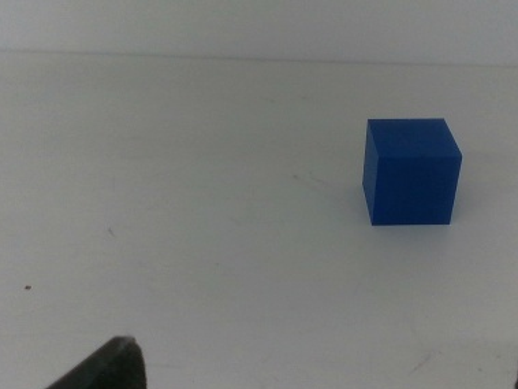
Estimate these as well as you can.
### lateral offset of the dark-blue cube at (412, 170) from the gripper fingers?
Estimate: 6.1 centimetres right.

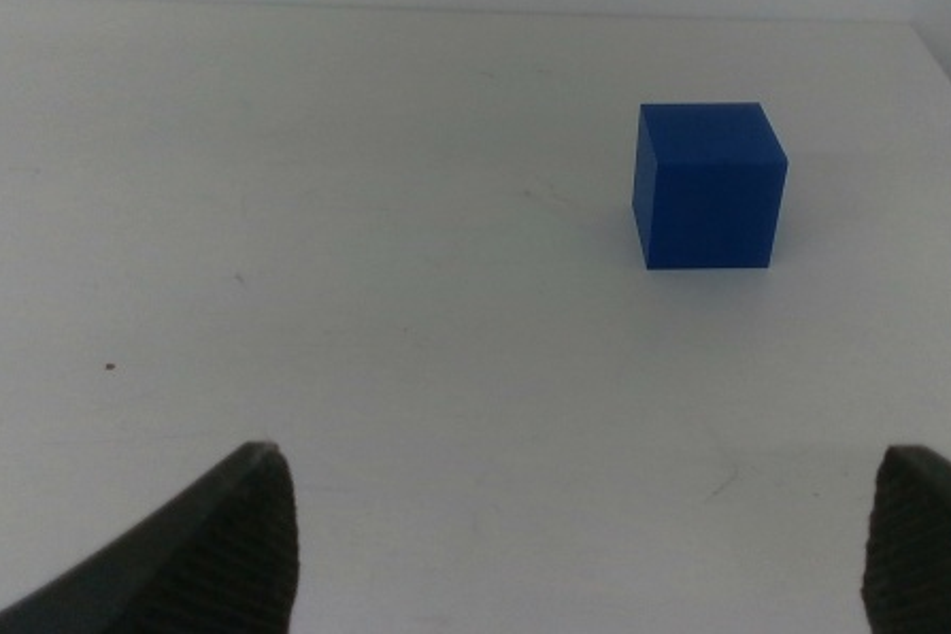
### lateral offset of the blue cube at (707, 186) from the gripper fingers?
Estimate: 6.1 centimetres right.

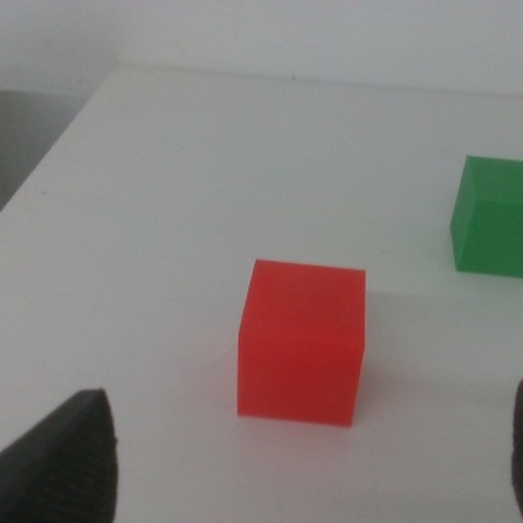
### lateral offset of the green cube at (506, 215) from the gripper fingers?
Estimate: 10.6 centimetres right.

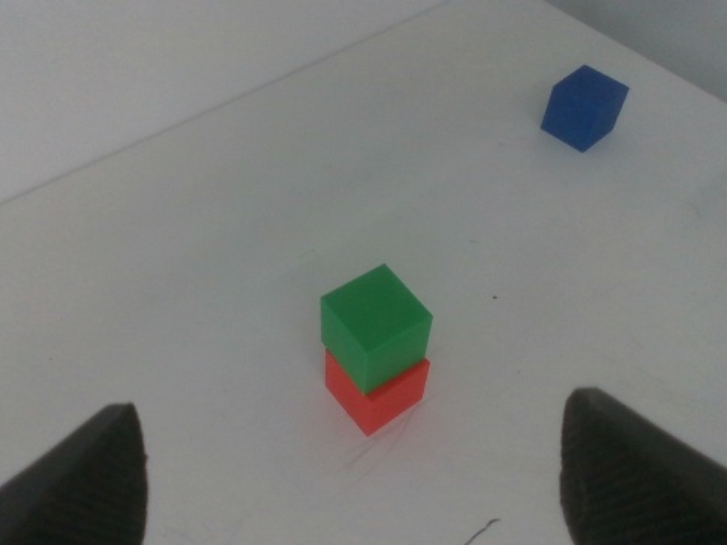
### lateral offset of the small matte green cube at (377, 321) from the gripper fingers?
Estimate: 2.1 centimetres right.

